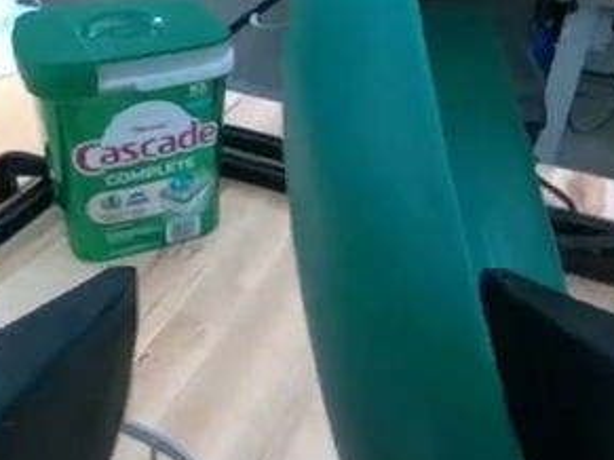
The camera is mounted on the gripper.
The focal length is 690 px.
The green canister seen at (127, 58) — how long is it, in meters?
About 0.217 meters.
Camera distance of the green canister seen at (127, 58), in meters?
About 0.505 meters.
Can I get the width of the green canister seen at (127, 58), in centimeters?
About 14.4 centimeters.
